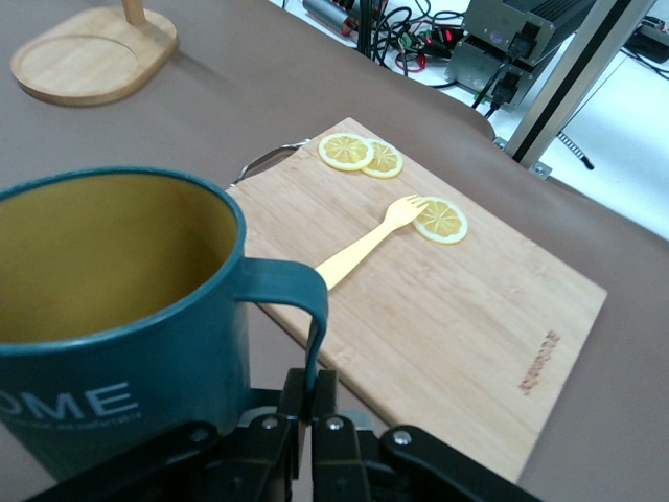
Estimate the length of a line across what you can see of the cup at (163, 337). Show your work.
True size ≈ 7.7 cm
Edges: (163, 169), (163, 431)
Apparent size = 431 − 169 = 262 px
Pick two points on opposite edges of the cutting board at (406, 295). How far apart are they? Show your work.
True size ≈ 32.8 cm
Edges: (239, 182), (556, 397)
Apparent size = √((556 − 239)² + (397 − 182)²) = 383 px
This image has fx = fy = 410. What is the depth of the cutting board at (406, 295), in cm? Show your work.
Depth = focal length × true size / apparent size = 410 × 32.8 / 383 = 35.1 cm
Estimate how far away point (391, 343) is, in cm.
31.6
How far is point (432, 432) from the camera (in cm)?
28.3
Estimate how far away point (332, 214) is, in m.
0.383
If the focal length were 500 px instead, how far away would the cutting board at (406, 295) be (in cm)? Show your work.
Depth = focal length × true size / apparent size = 500 × 32.8 / 383 = 42.8 cm
